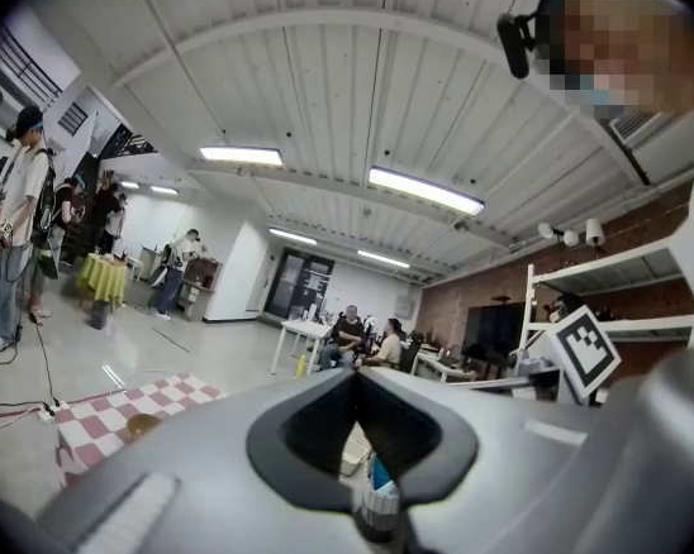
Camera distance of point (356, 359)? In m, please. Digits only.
2.92

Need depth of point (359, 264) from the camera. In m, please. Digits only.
4.84

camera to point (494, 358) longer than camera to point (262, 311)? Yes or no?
no

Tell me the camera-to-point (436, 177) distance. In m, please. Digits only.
1.96

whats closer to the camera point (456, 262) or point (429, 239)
point (429, 239)

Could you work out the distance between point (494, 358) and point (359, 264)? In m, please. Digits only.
3.59

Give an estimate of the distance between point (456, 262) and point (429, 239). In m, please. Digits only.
1.22

